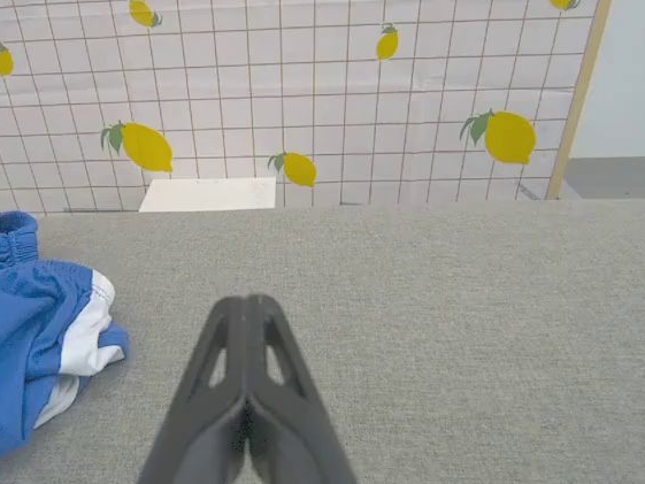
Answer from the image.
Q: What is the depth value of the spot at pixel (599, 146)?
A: I'd say 116.4 centimeters.
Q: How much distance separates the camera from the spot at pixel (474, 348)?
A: It's about 31.2 centimeters away.
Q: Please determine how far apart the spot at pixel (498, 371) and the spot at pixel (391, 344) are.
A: About 5.4 centimeters, straight-line.
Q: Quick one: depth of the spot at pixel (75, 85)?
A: 85.8 centimeters.
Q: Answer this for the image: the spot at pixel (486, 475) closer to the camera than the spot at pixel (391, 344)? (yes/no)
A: Yes
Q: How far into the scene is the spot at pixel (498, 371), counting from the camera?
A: 29.8 centimeters or so.
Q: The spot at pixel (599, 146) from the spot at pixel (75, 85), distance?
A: Straight line: 96.4 centimeters.
